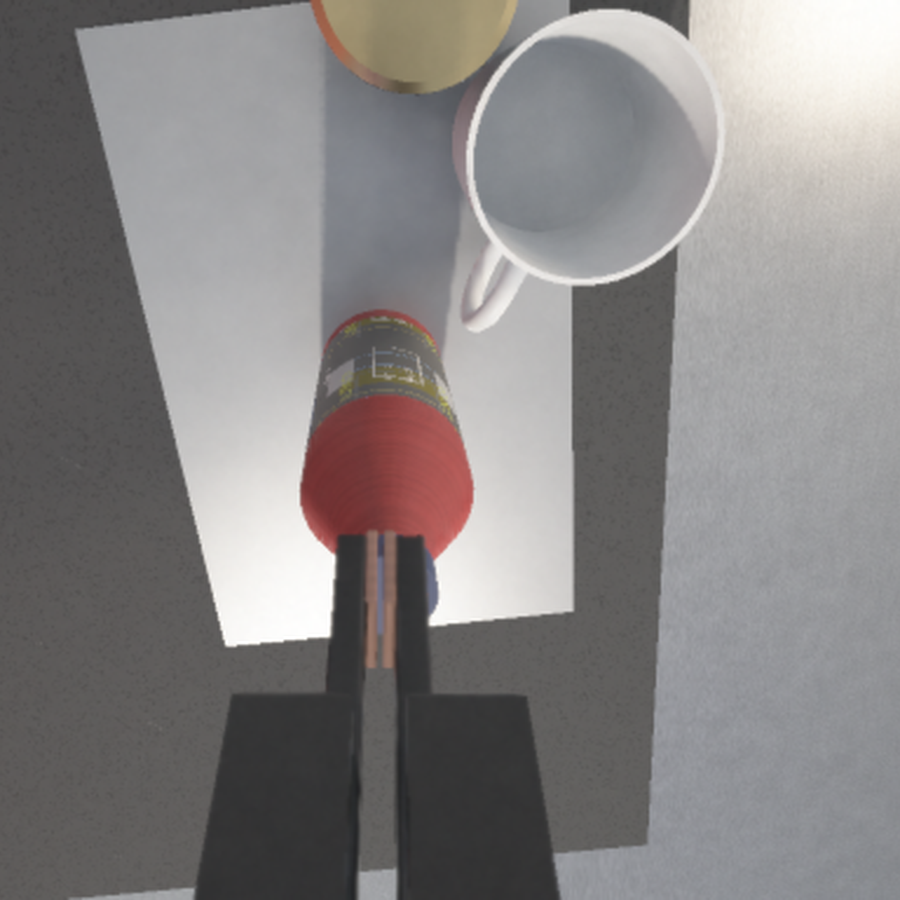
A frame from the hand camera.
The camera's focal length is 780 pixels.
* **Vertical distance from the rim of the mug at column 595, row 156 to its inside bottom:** 9 cm
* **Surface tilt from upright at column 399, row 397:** 0°
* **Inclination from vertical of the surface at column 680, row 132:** 2°
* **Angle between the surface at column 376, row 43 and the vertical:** 90°
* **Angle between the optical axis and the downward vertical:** 26°
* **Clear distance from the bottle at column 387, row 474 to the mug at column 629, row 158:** 2 cm
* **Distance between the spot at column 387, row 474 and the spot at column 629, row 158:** 23 cm
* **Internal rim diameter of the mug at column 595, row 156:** 9 cm
